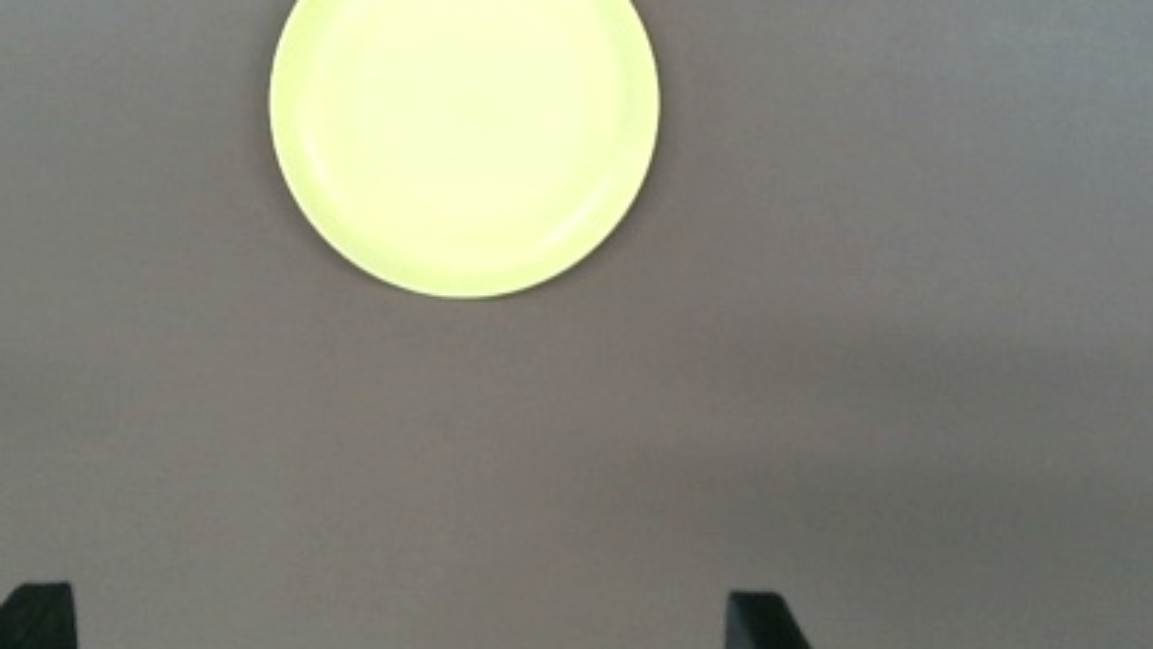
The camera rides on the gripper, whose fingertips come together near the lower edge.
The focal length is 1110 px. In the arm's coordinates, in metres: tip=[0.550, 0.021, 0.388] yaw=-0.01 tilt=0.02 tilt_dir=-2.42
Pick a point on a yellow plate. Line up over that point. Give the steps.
Yellow plate: at (462, 78)
Going straight down, the gripper lands at: (468, 237)
Error right in the image ≈ -0.002 m
Error up in the image ≈ 0.079 m
Image right, in the arm's axes = (cos(yaw), sin(yaw)) = (cos(-0.01), sin(-0.01)) = (1.000, -0.010)
Image up, in the arm's axes = (-sin(yaw), cos(yaw)) = (0.010, 1.000)
Move = error right × image right + error up × image up = -0.002 × (1.000, -0.010) + 0.079 × (0.010, 1.000) = (-0.001, 0.079) m
Goal = tip + move = (0.550, 0.021) + (-0.001, 0.079) = (0.549, 0.100) m
Length of the move = √((-0.001)² + 0.079²) = 0.079 m
Already lined up (within 0.02 m)? 0.079 ≥ 0.02, so no
